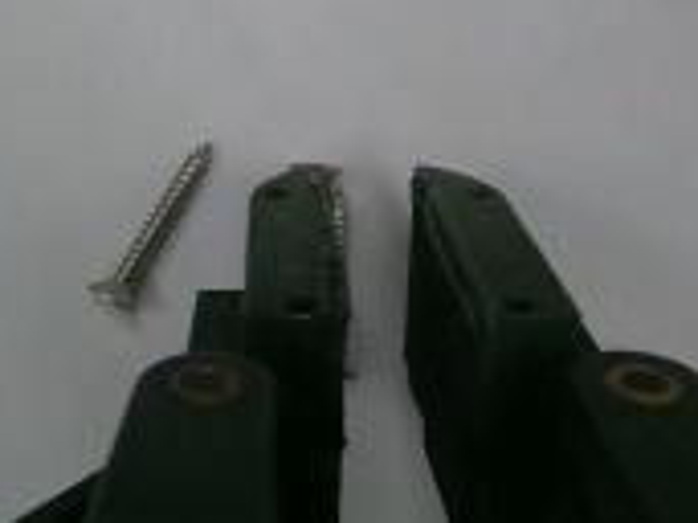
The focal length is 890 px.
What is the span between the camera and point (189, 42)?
117 millimetres

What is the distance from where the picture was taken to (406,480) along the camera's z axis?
0.115m

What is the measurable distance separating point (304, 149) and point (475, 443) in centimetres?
5.3

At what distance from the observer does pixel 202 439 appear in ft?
0.216

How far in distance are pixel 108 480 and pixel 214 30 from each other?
0.239ft

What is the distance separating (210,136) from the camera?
117 mm

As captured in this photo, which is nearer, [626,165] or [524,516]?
[524,516]

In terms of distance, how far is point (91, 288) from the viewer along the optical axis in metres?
0.113

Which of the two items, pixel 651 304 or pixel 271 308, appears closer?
pixel 271 308

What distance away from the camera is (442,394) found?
0.085 m

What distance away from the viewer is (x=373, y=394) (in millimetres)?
115

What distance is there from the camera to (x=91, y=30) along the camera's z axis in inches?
4.60

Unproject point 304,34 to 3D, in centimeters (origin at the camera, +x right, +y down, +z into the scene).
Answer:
(-0.6, -3.1, 11.8)

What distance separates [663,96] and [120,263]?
2.96 inches

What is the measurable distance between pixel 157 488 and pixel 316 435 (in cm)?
1.9

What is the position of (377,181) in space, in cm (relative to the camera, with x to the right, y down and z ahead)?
(0.4, -1.1, 11.7)

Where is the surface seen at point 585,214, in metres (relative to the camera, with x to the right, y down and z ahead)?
(0.031, -0.006, 0.118)

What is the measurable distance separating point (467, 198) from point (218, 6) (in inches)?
1.93

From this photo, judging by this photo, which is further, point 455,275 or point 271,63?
point 271,63

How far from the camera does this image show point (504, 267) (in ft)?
0.262

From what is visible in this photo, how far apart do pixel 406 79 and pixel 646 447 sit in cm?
6.7
